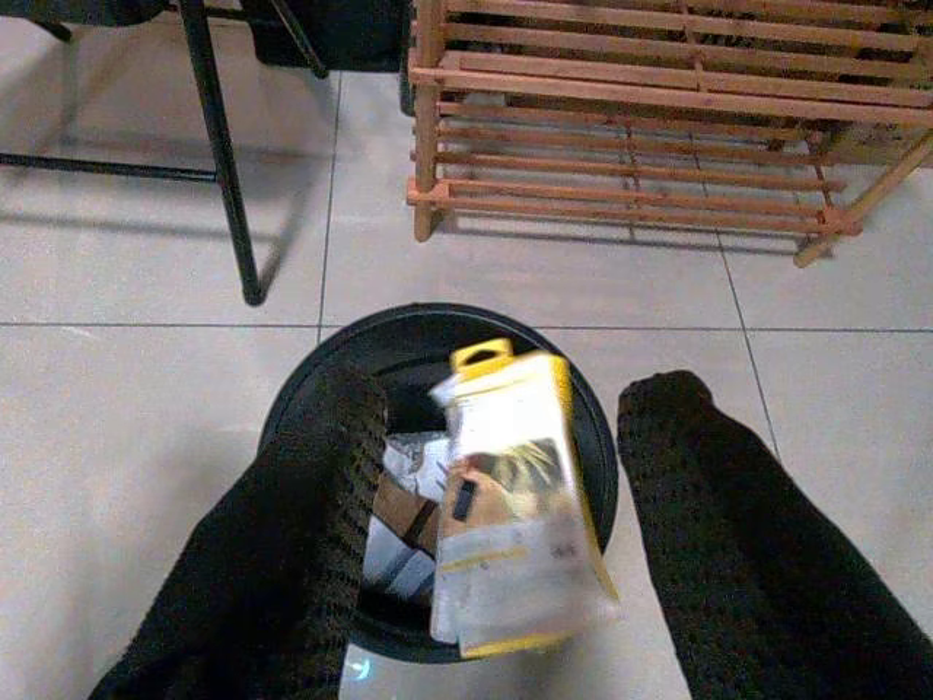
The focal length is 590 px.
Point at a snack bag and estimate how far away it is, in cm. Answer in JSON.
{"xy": [522, 582], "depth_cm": 35.7}
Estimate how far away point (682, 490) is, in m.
0.079
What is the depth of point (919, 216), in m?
0.836
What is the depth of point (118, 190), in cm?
78.9
